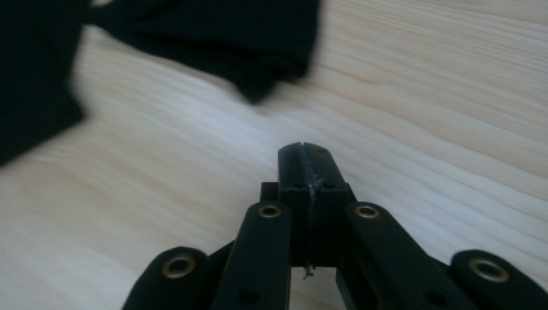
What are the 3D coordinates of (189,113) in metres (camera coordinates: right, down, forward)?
(-0.045, -0.023, 0.150)

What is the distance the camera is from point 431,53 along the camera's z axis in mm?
164

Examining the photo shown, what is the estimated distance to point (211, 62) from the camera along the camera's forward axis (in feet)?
0.520

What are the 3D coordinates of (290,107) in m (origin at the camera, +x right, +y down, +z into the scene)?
(0.009, -0.026, 0.150)

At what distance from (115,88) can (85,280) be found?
101 mm

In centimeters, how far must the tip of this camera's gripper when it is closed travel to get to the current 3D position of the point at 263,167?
2.7

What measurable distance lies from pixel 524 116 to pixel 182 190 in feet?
0.579

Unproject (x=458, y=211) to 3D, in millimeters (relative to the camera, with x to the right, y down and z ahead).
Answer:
(83, 25, 124)

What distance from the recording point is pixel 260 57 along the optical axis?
0.149 meters

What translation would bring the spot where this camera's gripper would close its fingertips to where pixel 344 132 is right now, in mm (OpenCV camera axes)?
(27, -20, 31)

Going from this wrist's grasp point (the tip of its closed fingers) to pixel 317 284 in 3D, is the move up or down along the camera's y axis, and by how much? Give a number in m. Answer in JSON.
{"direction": "down", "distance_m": 0.040}

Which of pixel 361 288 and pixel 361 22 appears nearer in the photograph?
pixel 361 288

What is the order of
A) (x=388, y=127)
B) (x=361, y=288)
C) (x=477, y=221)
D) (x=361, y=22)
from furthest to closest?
(x=361, y=22) → (x=388, y=127) → (x=477, y=221) → (x=361, y=288)

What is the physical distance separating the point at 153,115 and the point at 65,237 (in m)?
0.070

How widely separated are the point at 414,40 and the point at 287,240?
0.161m

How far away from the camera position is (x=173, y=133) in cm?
14.5

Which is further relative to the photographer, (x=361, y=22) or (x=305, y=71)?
(x=361, y=22)

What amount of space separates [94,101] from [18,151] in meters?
0.044

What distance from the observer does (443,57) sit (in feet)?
0.533

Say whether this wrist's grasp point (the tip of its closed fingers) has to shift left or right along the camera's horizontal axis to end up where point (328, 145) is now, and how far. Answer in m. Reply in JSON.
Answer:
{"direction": "right", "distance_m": 0.019}

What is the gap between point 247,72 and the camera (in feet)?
0.494

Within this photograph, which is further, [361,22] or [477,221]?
[361,22]

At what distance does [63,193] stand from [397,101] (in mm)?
174

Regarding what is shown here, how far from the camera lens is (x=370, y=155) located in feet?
0.450

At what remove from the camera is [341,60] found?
16.4 cm

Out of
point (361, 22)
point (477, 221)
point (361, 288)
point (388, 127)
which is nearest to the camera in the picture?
point (361, 288)

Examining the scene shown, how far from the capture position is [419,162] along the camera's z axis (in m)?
0.135
